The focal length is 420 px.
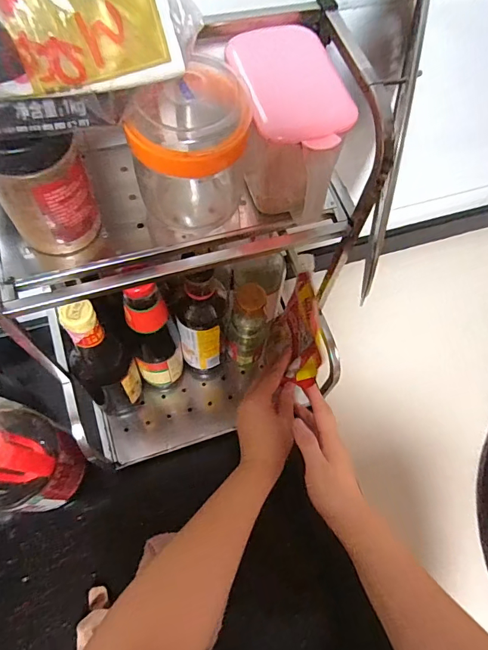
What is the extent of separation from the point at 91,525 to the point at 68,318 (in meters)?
0.322

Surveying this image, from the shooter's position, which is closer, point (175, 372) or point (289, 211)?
point (289, 211)

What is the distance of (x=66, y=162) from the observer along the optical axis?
0.923 feet

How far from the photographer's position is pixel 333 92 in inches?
12.31

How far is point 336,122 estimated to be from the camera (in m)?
0.302

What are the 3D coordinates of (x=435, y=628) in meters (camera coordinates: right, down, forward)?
(0.164, 0.260, 0.344)

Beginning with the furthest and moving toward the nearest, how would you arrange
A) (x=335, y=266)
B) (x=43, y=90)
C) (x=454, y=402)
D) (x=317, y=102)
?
(x=454, y=402)
(x=335, y=266)
(x=317, y=102)
(x=43, y=90)

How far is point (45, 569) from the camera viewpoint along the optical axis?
1.680 feet

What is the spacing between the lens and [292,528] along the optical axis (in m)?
0.611

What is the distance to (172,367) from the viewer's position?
0.550 m

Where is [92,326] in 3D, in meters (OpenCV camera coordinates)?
(-0.138, 0.002, 0.387)

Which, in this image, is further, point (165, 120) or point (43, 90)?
point (165, 120)

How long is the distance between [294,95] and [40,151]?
178 millimetres

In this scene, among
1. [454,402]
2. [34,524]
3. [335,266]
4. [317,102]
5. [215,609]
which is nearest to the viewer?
[317,102]

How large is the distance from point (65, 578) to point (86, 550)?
1.50 inches

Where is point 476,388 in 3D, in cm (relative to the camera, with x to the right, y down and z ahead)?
(37.8, 10.4, 68.0)

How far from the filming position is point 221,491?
1.380 feet

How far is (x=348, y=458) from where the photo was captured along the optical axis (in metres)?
0.427

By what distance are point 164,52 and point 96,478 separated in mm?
496

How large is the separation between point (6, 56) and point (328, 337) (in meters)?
0.387

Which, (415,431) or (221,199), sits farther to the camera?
(415,431)

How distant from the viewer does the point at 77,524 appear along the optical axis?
536mm

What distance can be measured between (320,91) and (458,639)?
1.480 feet
